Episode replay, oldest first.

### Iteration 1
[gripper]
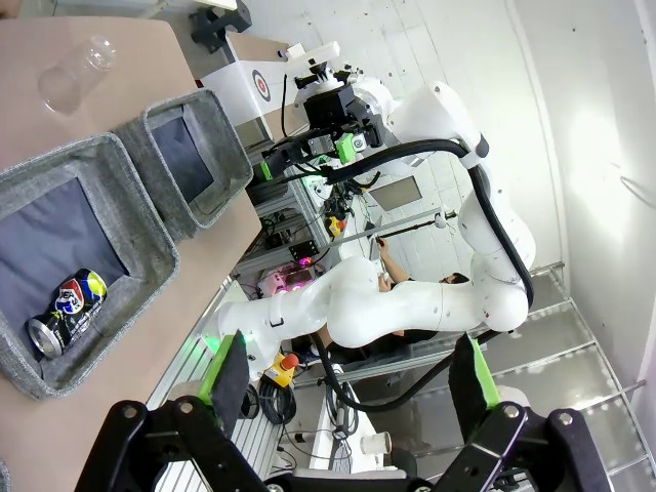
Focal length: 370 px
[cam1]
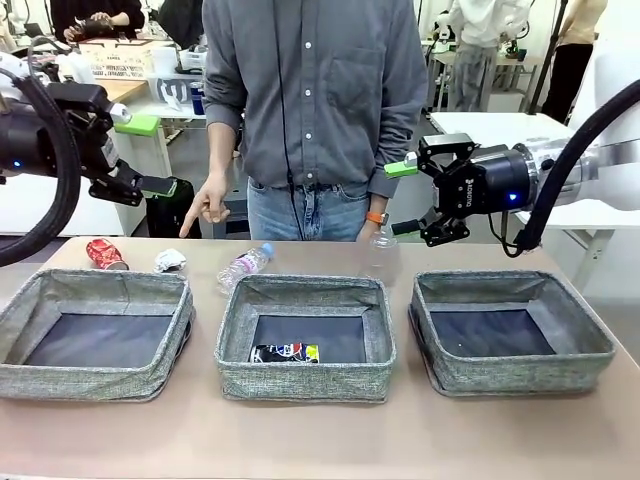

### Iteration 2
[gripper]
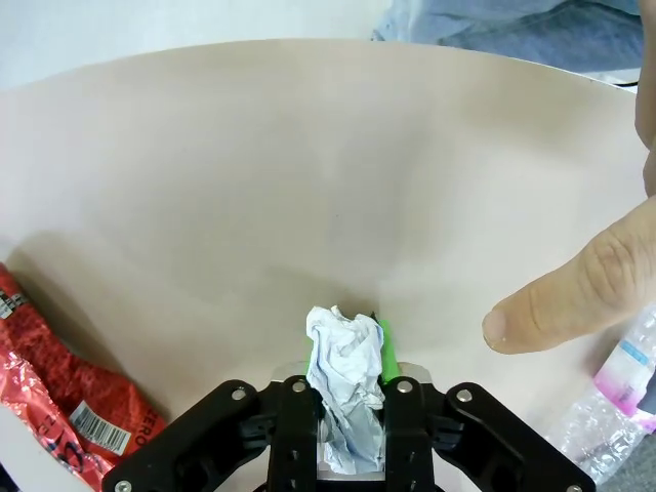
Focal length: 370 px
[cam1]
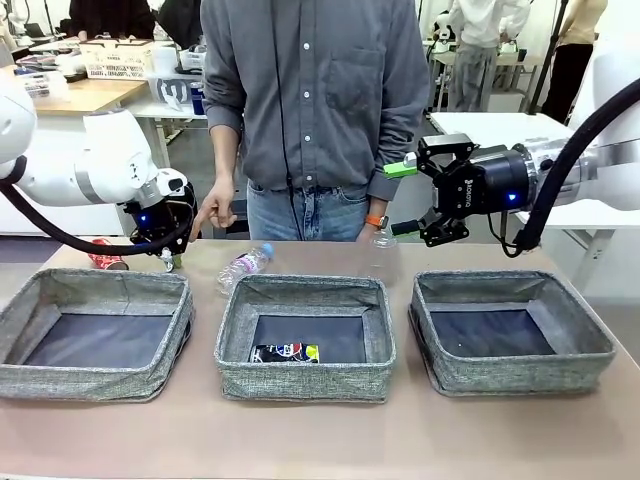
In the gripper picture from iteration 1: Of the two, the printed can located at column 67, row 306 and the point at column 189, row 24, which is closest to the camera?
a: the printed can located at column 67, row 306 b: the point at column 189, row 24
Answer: a
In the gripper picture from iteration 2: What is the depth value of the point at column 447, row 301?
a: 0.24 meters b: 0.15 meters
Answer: b
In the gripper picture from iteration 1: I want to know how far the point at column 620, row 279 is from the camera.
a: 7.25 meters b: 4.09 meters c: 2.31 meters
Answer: c
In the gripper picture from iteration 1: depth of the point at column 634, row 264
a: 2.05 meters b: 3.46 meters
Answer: a
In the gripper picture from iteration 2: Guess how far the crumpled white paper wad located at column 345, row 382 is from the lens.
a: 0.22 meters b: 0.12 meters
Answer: b
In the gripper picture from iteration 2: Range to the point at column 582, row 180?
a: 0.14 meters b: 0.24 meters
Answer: a
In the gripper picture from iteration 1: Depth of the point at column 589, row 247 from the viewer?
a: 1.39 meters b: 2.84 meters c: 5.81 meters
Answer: b
